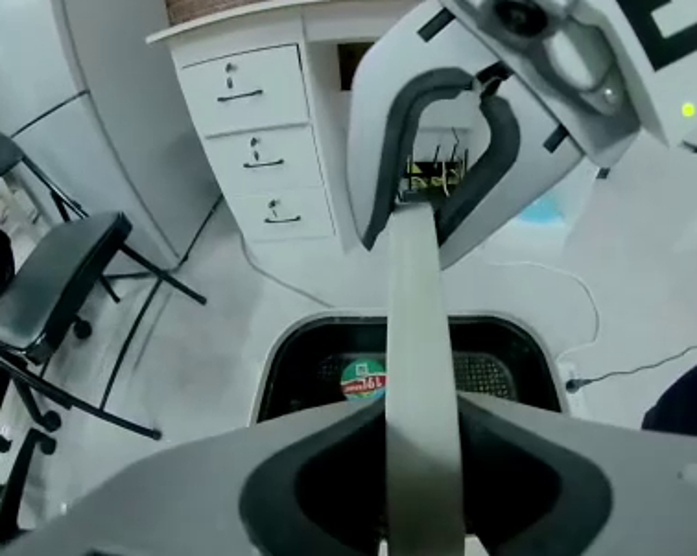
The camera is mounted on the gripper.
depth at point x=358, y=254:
102cm
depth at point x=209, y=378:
78cm
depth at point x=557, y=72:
7cm
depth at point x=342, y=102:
95cm
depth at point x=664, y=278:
67cm
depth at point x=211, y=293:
99cm
